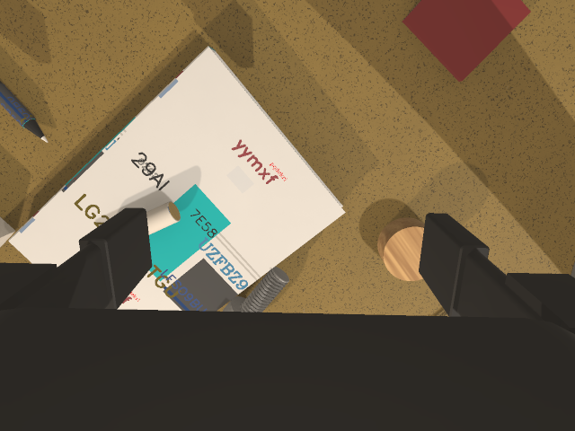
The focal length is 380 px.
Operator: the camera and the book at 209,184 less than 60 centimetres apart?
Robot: Yep.
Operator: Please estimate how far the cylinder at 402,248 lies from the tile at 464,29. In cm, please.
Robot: Approx. 13.9 centimetres.
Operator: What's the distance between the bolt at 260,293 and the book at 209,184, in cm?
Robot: Approx. 8.3 centimetres.
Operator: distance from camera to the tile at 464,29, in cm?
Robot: Approx. 22.8 centimetres.
